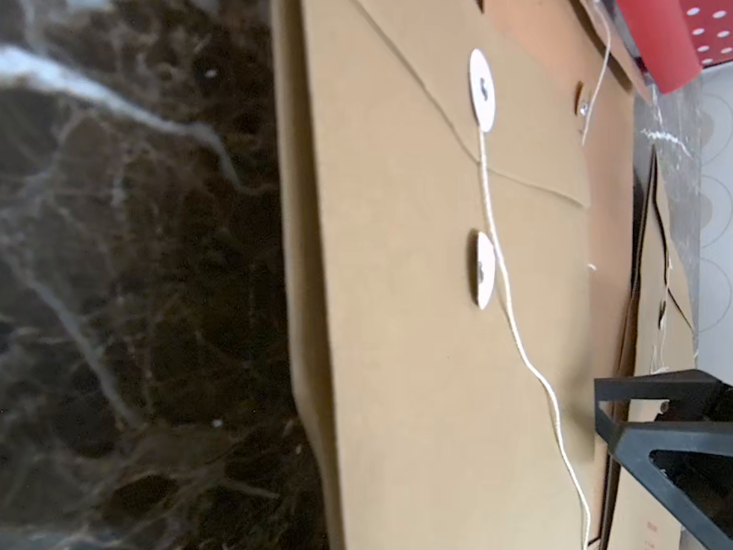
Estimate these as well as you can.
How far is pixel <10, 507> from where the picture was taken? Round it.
Pixel <10, 507> sits about 7 cm away.
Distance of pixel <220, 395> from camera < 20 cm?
yes
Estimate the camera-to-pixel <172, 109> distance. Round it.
10 cm, roughly.
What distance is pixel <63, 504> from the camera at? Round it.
Depth: 8 cm.
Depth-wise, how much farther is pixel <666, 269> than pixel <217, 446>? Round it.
My estimate is 36 cm.
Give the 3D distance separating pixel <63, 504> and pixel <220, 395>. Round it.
Approximately 3 cm.
